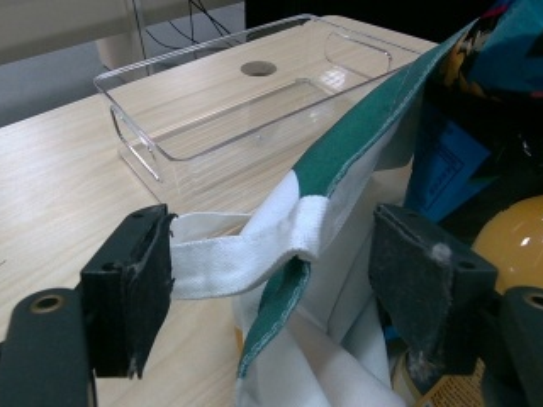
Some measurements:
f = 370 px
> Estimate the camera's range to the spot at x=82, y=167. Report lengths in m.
0.338 meters
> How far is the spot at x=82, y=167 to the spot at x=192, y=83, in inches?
6.2 inches
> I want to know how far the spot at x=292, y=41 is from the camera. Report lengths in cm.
44.3 centimeters
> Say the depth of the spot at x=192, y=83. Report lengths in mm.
420 millimeters
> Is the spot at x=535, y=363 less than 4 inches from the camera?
yes
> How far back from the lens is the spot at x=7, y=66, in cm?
189.7 centimeters
